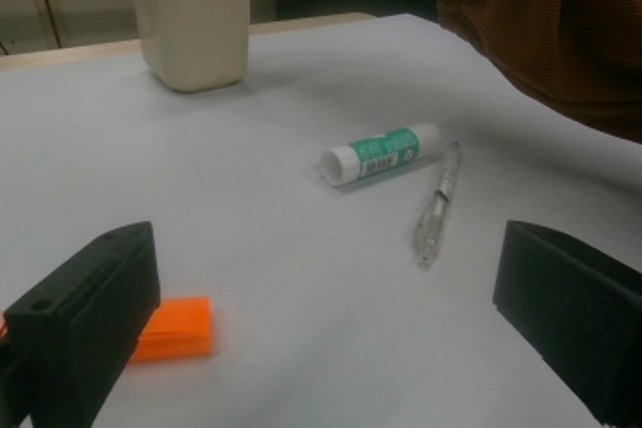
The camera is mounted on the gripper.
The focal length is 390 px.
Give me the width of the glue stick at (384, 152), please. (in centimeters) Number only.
2.4
